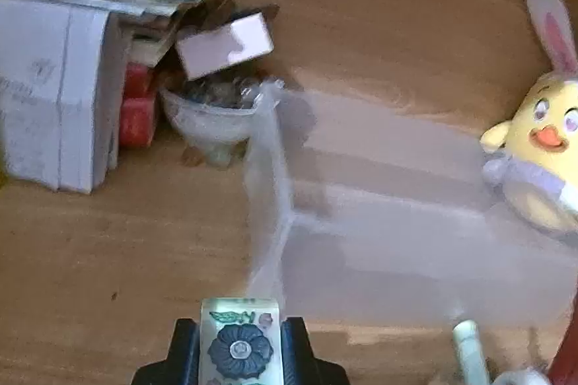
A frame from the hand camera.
Of the yellow chick plush and the dark flower @ column 240, row 351, the shallower in depth is the dark flower.
Side to side, the width of the dark flower @ column 240, row 351 is about two centimetres.
